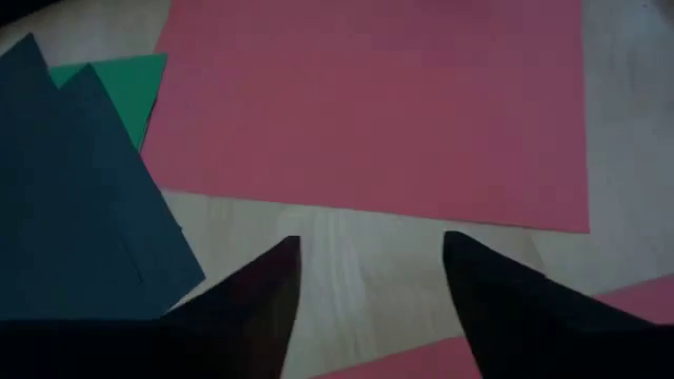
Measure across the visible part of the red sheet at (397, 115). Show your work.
True size ≈ 28.0 cm
Opposite edges: (153, 115), (582, 115)
Size in the image = 582 - 153 = 429 px
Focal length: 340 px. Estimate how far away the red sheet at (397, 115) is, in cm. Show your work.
Distance = focal length * true size / size in the image = 340 * 28.0 / 429 = 22.2 cm
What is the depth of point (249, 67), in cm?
24.8
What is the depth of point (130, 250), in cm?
22.4
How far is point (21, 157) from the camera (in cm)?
27.9
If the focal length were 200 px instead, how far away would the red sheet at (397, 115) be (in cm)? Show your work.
Distance = focal length * true size / size in the image = 200 * 28.0 / 429 = 13.1 cm
